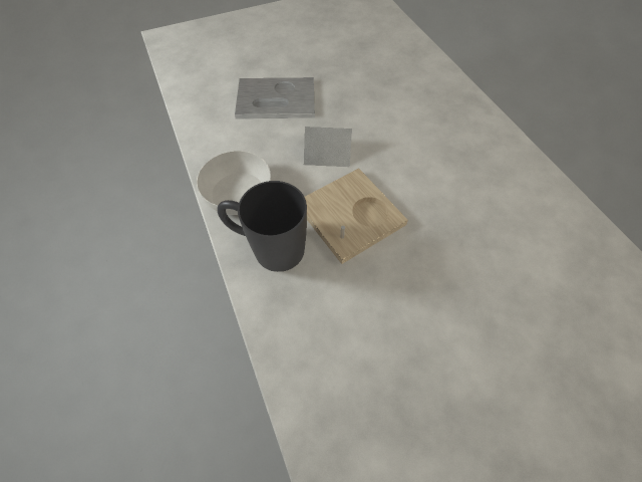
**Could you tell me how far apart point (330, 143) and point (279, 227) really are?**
About 153 millimetres.

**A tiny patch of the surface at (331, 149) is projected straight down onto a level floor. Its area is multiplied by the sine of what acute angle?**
About 45 degrees.

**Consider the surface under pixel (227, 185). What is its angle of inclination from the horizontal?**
About 0 degrees.

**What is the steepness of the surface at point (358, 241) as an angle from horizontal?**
About 1 degree.

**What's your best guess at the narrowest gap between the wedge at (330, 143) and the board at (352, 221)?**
About 17 millimetres.

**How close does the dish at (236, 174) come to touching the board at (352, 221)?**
About 38 millimetres.

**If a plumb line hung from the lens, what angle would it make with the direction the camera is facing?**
About 31 degrees.

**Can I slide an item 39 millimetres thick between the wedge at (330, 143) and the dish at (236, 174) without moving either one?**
Yep.

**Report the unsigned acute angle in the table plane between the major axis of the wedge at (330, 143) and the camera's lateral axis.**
About 3 degrees.

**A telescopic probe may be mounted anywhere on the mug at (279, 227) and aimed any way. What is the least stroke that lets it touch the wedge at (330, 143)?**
About 115 millimetres.

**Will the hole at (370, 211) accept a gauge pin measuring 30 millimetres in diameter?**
Yep.

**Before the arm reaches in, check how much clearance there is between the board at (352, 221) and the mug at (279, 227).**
About 21 millimetres.

